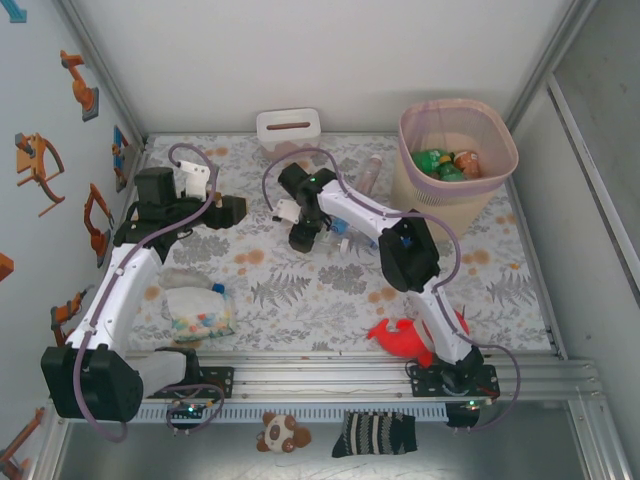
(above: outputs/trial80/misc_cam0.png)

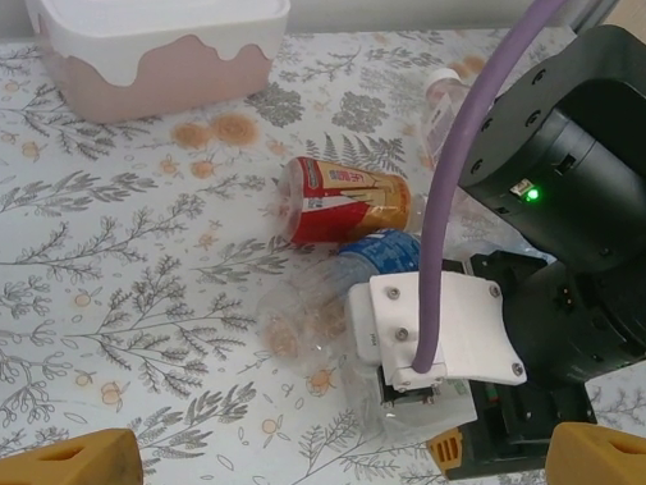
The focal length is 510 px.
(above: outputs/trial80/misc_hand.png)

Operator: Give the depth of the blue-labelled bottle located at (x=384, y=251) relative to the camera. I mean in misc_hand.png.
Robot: roughly 353 mm
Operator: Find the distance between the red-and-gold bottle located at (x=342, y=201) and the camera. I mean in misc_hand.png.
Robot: roughly 373 mm
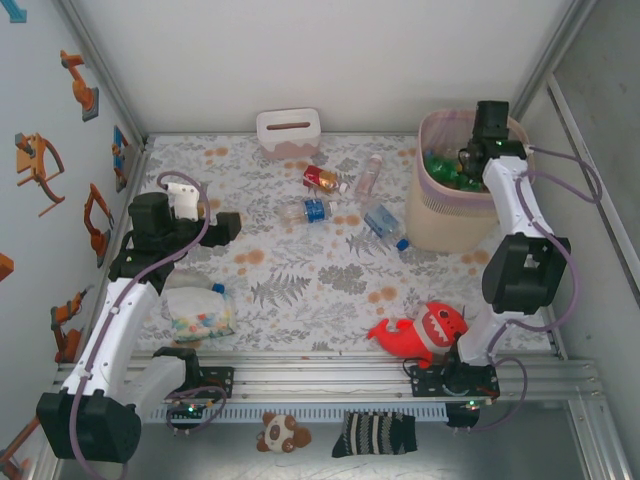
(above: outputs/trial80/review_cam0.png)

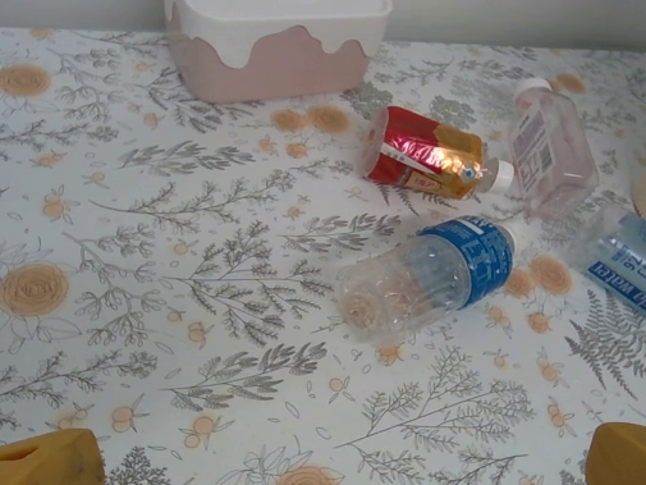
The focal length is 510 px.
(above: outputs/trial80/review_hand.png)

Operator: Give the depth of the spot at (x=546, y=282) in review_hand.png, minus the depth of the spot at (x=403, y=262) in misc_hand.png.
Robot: 90 mm
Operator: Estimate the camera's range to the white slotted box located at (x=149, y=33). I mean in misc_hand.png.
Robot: roughly 369 mm
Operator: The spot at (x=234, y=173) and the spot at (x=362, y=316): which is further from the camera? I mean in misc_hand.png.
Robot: the spot at (x=234, y=173)
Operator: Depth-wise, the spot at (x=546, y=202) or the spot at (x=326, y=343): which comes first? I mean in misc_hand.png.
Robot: the spot at (x=546, y=202)
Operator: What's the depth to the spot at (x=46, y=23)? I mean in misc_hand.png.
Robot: roughly 358 mm
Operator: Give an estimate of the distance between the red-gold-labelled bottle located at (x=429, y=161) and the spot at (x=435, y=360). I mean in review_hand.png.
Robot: roughly 162 mm
